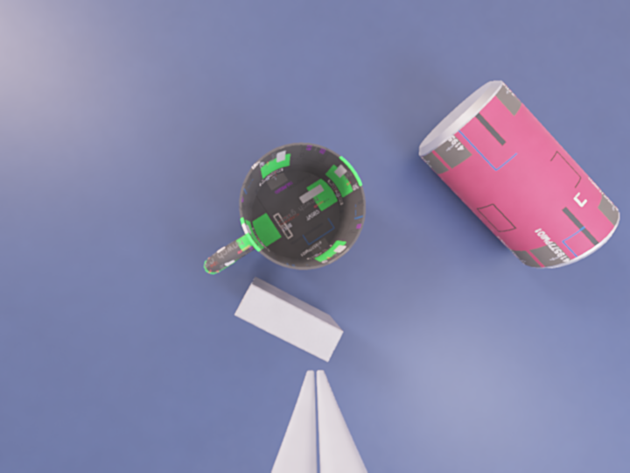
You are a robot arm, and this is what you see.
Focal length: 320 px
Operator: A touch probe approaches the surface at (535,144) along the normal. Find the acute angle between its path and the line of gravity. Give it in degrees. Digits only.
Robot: 4
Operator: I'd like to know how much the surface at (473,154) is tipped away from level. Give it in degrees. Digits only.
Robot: 47
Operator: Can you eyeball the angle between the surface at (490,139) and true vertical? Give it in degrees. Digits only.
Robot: 64
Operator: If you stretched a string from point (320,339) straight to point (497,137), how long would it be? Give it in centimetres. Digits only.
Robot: 16.0
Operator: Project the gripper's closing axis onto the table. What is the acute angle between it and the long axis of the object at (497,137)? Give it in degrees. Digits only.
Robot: 46
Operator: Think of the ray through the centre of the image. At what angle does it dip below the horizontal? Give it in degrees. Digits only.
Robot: 82
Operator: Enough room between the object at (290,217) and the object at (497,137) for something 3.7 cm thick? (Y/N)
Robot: Y.
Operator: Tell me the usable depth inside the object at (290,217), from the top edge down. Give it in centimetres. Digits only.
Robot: 5.3
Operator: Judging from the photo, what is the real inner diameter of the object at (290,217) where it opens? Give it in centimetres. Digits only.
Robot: 6.9
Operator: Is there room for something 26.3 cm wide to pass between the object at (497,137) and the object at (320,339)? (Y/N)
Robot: N.
